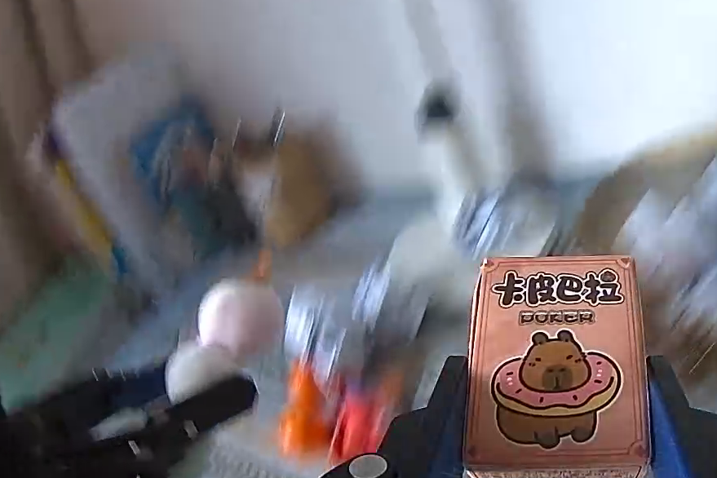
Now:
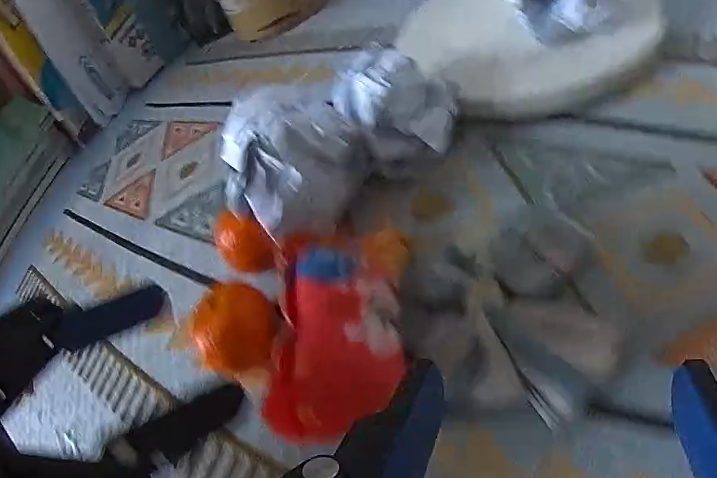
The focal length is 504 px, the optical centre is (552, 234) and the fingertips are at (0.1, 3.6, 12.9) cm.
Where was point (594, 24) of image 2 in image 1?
[508, 241]
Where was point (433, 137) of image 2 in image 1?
[411, 328]
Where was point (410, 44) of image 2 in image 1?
[398, 261]
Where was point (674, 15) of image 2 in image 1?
[565, 223]
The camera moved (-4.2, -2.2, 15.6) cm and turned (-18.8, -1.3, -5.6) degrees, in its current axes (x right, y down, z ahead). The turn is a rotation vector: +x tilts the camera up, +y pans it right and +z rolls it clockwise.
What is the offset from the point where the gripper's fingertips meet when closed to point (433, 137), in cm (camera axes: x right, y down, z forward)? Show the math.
Match in image 1: (411, 328)
Lens distortion: small
Without the rotation = (411, 328) rotated by (18.8, 1.3, 5.6) degrees = (423, 148)
Shift in y = 148 - 137 = 11 px
Pixels from centre = 148 - 234 = -86 px
Depth = (focal length × move down - pixels from centre × move ahead) / shift = (504 × (-2.2) - (-86) × 15.6) / 11 = (-1108.8 - (-1341.6)) / 11 = 232.8 / 11 = 21.2 cm
Right of the camera ≈ -5.2 cm
Down from the camera ≈ -4.3 cm
Offset = (right, down, depth) - fingertips = (-5.2, -4.3, 21.2) - (0.1, 3.6, 12.9) = (-5.3, -7.9, 8.3) cm
Would closing now pinch that exact spot? no
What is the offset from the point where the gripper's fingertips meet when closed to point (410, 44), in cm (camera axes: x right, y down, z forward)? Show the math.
Match in image 1: (398, 261)
Lens distortion: too large to triangulate
Estimated depth ≈ 27.2 cm
Right of the camera ≈ -8.3 cm
Down from the camera ≈ -11.2 cm
Offset = (right, down, depth) - fingertips = (-8.3, -11.2, 27.2) - (0.1, 3.6, 12.9) = (-8.4, -14.8, 14.3) cm
Would closing now pinch that exact spot? no
